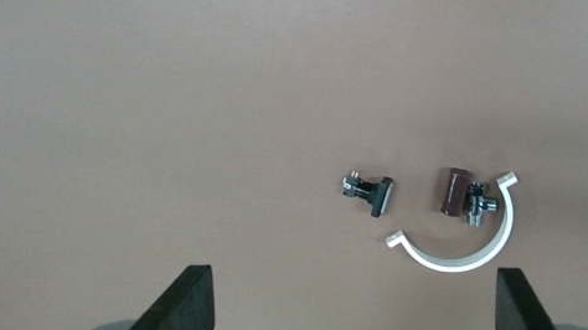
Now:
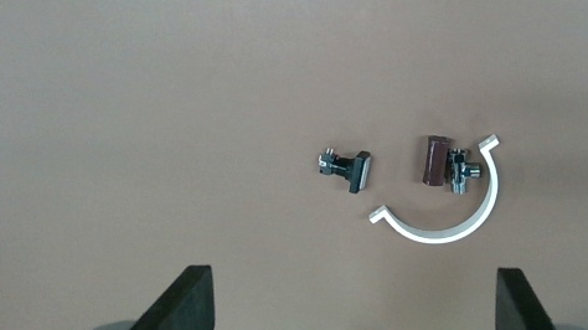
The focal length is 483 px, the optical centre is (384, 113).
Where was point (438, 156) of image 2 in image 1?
[458, 188]
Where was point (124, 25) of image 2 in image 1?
[169, 36]
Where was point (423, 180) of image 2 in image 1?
[442, 210]
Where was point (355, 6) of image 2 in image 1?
[392, 39]
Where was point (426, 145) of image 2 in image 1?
[447, 177]
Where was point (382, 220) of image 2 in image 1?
[399, 245]
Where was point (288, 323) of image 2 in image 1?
out of view
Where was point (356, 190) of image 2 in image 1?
[377, 214]
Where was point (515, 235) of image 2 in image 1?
[524, 269]
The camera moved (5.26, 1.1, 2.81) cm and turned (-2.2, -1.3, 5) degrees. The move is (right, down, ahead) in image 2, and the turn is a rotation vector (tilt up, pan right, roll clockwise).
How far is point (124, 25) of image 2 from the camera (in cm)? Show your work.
In image 1: (169, 36)
Lens distortion: small
Corrected for the turn = (169, 36) rotated by (2.2, 1.3, -5) degrees = (174, 36)
Disparity in x = 174 - 124 = 50 px
Pixels from centre = 174 - 384 = -210 px
Depth = (focal length * move right - pixels from centre * move ahead) / disparity = (483 * 5.26 - (-210) * 2.81) / 50 = (2540.58 - (-590.1)) / 50 = 3130.68 / 50 = 62.6 cm
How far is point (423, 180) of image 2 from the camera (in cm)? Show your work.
In image 1: (442, 210)
Lens distortion: small
Corrected for the turn = (442, 210) rotated by (2.2, 1.3, -5) degrees = (460, 185)
Disparity in x = 460 - 423 = 37 px
Pixels from centre = 460 - 384 = 76 px
Depth = (focal length * move right - pixels from centre * move ahead) / disparity = (483 * 5.26 - 76 * 2.81) / 37 = (2540.58 - 213.56) / 37 = 2327.02 / 37 = 62.9 cm
